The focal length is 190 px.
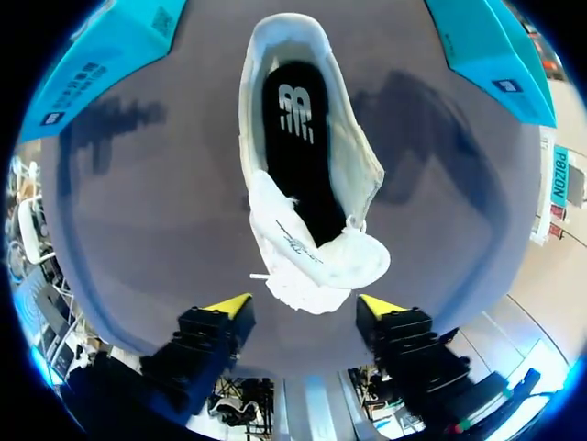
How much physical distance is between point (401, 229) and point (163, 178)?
0.322 metres

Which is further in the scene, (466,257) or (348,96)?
(466,257)

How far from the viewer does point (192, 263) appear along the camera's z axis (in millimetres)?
228

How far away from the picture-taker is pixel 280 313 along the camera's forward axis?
0.905ft

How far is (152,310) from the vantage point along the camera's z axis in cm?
25.2

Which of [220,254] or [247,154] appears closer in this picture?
[247,154]

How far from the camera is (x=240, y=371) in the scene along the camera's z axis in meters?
0.338

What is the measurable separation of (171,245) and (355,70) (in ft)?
1.059

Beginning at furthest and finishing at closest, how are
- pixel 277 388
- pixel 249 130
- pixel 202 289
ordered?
pixel 277 388, pixel 202 289, pixel 249 130

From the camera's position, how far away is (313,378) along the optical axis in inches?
22.42

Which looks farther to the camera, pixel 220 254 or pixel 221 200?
pixel 220 254

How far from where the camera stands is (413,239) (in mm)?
259

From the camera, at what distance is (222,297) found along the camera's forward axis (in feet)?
0.830

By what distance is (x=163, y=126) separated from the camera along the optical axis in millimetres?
162

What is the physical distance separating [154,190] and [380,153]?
0.286m

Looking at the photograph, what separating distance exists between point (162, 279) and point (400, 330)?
31.3 centimetres

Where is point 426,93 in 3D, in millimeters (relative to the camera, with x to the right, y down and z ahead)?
(167, -184, 182)

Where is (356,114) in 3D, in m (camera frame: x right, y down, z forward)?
(0.057, -0.127, 0.189)

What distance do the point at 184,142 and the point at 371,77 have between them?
0.233 m

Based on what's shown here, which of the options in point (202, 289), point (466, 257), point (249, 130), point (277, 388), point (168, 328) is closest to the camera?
point (249, 130)

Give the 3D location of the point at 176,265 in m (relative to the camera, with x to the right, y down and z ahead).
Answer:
(-0.185, 0.056, 0.226)

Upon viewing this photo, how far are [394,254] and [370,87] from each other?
23.1 centimetres

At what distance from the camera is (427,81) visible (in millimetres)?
174
